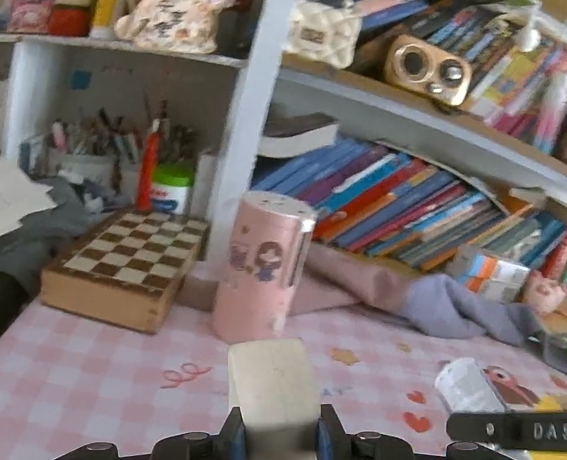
Comparing how far the point at (438, 29) and the white block @ (273, 405) are from the camera, the nearer is the white block @ (273, 405).
The range from the camera to the table @ (77, 375) is 14.7 in.
The point at (228, 136) appears at a camera distance of 25.3 in.
Weighing the point at (215, 284) against the point at (134, 190) for camera distance, the nearer is the point at (215, 284).
